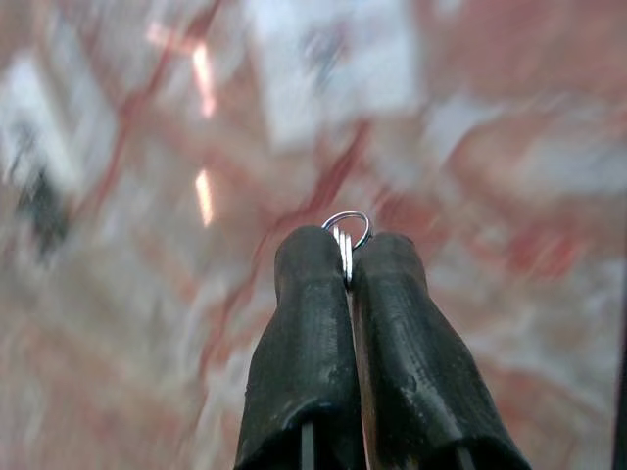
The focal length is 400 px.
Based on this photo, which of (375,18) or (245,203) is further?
(245,203)

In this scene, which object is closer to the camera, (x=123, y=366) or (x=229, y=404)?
(x=229, y=404)

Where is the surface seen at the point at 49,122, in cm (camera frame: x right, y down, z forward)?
(-24.1, -10.2, 35.7)

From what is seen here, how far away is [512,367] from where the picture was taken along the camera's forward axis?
271 mm

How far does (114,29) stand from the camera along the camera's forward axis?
30.0cm

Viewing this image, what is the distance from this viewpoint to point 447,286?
0.268m

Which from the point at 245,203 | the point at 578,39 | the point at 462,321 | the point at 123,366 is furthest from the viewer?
the point at 123,366

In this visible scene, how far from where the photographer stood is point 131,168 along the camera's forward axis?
33.8 centimetres

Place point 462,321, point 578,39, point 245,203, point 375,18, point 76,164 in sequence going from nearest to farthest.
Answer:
1. point 578,39
2. point 375,18
3. point 462,321
4. point 245,203
5. point 76,164

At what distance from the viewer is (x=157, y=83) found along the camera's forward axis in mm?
301

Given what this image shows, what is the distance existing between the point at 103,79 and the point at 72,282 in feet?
0.727

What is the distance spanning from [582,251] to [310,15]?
21.8 centimetres

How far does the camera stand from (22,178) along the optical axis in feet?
1.281

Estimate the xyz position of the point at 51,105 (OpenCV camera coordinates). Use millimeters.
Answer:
(-234, -115, 350)

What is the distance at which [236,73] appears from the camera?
0.273m

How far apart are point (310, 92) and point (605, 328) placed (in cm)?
23.8

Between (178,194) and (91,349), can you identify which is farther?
(91,349)

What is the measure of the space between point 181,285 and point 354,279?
0.311 m

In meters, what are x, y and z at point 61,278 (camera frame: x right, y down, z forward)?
(-0.275, 0.048, 0.426)

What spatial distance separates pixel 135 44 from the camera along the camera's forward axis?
297 mm

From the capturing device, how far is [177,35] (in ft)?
0.923

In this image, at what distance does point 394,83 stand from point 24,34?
320 millimetres

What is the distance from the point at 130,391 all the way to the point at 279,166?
1.098 ft
